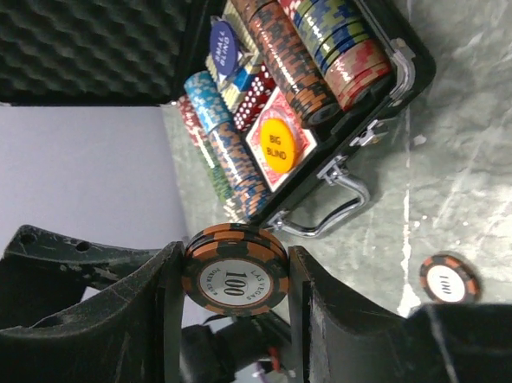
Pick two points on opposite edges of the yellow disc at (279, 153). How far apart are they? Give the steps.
Actual span ≈ 4.7 cm
Edges: (272, 119), (284, 173)
Span in the image = sqrt((284 - 272)^2 + (173 - 119)^2) = 55 px
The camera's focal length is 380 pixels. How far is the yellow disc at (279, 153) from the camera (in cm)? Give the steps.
Distance from the camera = focal length * actual span / span in the image = 380 * 4.7 / 55 = 32.5 cm
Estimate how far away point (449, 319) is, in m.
0.035
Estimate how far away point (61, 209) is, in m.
0.637
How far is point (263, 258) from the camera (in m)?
0.134
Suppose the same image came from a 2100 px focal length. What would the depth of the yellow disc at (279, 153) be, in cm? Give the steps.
Distance from the camera = focal length * actual span / span in the image = 2100 * 4.7 / 55 = 179.5 cm
